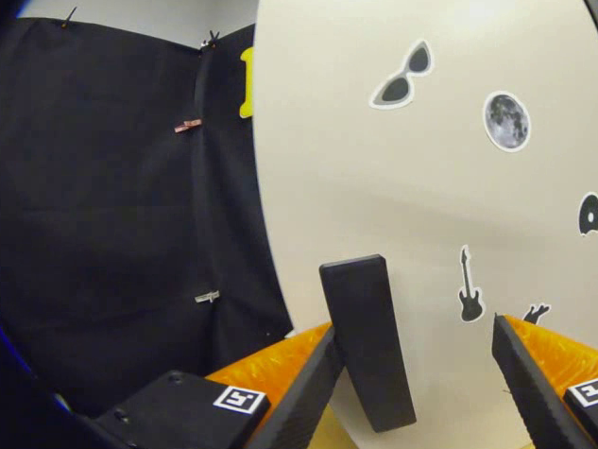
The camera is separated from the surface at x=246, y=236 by 40.0 in.
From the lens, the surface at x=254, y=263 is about 40.1 in away.
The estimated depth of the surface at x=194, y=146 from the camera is 41.7 in.
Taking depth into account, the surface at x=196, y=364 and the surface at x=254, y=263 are 18.7 in apart.
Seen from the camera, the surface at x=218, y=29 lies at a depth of 42.5 in.
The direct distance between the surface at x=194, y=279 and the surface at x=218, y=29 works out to 44.6 in.
